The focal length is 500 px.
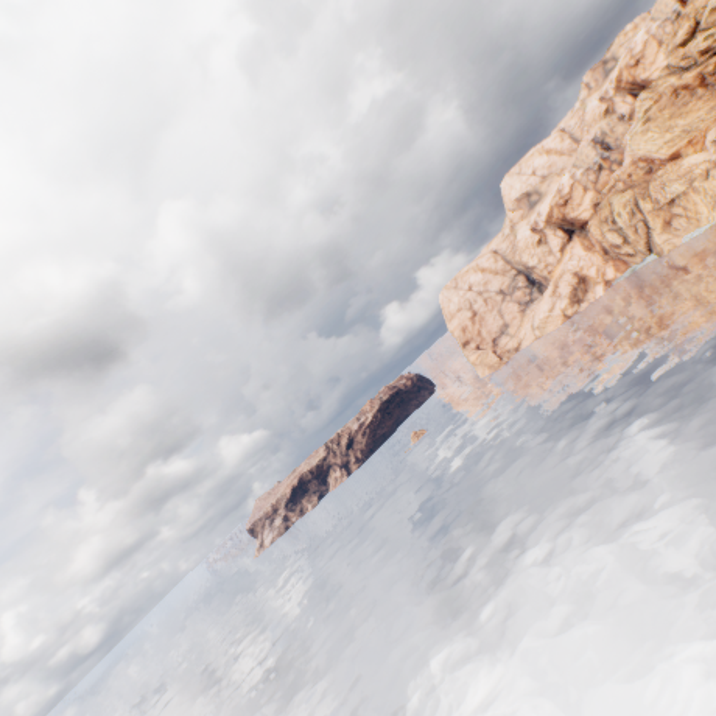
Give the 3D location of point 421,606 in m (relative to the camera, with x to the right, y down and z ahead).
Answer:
(7.61, 30.37, 58.40)

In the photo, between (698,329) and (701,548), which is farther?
(698,329)

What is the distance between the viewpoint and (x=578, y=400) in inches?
3068

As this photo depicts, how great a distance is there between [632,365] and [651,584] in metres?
44.4

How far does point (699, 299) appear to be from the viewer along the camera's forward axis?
76664 millimetres

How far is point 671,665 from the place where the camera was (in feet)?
97.3

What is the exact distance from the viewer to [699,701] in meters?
26.8

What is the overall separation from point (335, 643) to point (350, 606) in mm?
8031

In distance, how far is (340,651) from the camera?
63850 mm

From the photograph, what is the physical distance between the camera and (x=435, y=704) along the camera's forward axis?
41408mm

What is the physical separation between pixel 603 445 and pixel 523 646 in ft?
92.8

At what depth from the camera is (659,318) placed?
82.5 meters

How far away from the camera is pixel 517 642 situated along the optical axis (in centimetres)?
4092

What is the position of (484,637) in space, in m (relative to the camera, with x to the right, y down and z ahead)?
(11.71, 26.02, 44.58)

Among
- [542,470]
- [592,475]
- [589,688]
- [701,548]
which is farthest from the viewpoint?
[542,470]

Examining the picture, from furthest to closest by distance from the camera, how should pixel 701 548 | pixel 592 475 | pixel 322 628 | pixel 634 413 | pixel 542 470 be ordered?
pixel 322 628 → pixel 542 470 → pixel 634 413 → pixel 592 475 → pixel 701 548

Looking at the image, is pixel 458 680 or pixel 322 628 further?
pixel 322 628

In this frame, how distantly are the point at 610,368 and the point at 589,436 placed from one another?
1932 centimetres

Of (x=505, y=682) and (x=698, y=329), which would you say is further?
(x=698, y=329)

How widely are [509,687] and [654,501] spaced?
800 inches

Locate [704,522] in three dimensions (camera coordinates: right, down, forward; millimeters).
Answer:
(25835, 12512, 38050)

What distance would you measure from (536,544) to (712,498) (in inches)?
683

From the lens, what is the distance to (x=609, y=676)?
31950 millimetres
